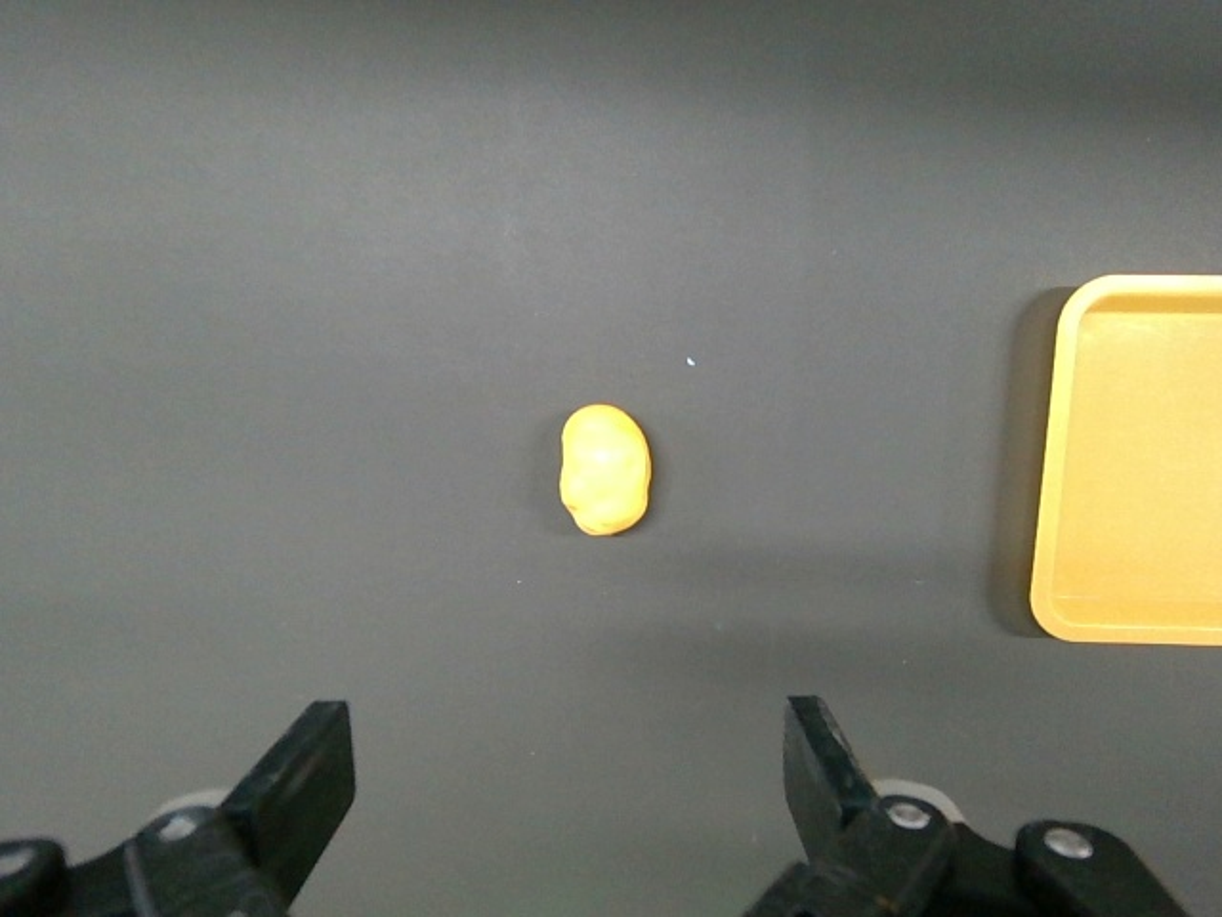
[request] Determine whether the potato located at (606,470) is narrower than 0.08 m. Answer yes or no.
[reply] yes
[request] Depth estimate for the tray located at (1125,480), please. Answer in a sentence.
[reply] The tray located at (1125,480) appears at a camera distance of 0.545 m.
